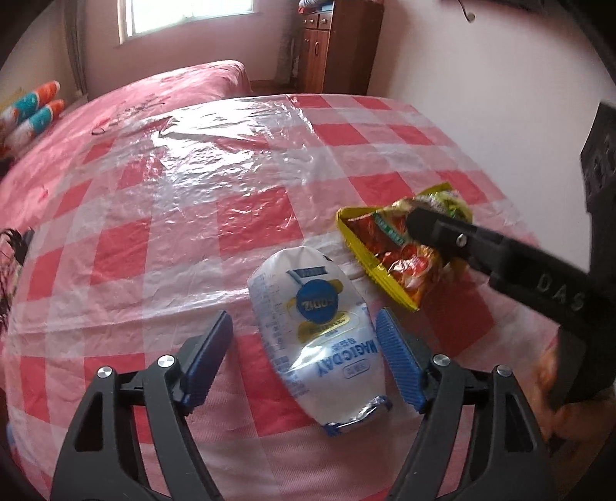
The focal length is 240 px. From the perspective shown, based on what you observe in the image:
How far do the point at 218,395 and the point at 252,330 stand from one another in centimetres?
4.1

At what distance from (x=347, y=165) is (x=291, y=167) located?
5.4 cm

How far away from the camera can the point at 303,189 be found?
0.189 metres

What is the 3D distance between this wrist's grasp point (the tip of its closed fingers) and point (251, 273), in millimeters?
41

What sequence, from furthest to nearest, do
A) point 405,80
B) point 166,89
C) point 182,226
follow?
point 405,80, point 166,89, point 182,226

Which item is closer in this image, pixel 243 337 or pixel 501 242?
pixel 501 242

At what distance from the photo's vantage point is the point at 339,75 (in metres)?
1.164

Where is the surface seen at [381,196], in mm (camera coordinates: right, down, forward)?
(67, -48, 192)

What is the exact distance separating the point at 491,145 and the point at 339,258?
2.633ft

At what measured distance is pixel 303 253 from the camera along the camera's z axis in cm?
12.5

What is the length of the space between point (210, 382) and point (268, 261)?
2.63 inches

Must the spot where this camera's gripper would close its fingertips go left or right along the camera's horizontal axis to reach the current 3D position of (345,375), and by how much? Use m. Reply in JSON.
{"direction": "right", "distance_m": 0.018}

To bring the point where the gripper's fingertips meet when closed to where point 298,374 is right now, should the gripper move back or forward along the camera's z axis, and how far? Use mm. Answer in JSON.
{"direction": "back", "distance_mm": 39}

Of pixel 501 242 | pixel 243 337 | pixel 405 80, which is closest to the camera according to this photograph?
pixel 501 242

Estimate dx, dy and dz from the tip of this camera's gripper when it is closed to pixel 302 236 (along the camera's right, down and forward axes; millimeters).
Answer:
(-1, -46, 31)

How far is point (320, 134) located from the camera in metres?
0.249

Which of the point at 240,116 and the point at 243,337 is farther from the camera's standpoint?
the point at 240,116

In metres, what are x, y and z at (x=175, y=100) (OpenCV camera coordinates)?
(-0.407, -0.479, 0.552)

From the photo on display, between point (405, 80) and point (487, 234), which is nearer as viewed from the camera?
point (487, 234)

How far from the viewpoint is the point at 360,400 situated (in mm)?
87

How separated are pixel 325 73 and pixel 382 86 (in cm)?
35.6

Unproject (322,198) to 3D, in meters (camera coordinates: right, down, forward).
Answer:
(0.014, -0.043, 0.185)

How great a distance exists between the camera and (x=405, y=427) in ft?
0.304

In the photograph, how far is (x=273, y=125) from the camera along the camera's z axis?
10.11 inches

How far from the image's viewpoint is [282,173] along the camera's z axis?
0.200 meters

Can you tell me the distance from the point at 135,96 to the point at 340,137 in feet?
3.615

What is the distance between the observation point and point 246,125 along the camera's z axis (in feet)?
0.836
